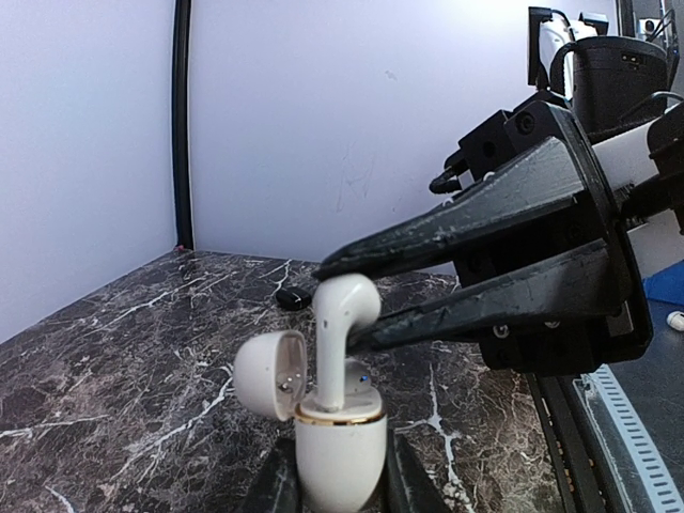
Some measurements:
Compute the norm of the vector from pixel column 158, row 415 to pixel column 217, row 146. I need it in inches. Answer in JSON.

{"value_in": 26.2}

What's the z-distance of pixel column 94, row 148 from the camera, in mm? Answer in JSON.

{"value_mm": 578}

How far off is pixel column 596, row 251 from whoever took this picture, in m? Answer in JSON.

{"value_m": 0.085}

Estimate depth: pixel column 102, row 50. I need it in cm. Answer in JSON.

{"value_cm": 53.5}

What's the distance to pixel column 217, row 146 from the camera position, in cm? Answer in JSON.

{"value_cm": 81.8}

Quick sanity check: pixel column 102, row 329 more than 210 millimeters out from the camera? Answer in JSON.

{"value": true}

